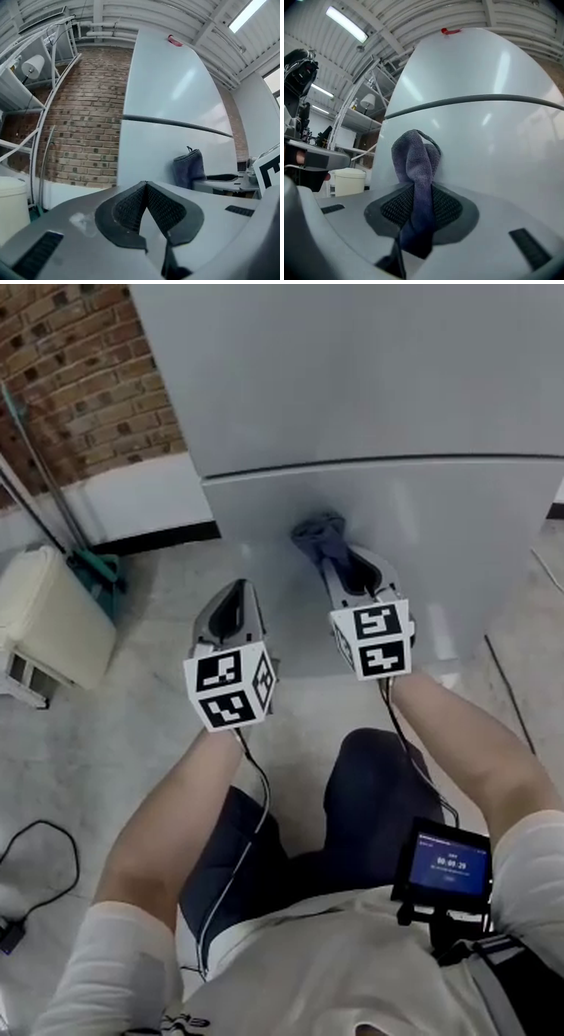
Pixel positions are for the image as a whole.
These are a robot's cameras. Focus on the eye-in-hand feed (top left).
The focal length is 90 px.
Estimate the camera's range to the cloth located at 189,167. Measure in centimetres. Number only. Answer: 16.0
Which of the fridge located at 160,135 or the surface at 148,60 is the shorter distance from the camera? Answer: fridge located at 160,135
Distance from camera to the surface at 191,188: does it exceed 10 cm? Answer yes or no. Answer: Yes.
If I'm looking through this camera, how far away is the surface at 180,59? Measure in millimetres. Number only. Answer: 348
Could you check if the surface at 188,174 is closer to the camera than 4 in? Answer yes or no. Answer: No.
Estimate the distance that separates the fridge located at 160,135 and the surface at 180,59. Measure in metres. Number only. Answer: 0.467
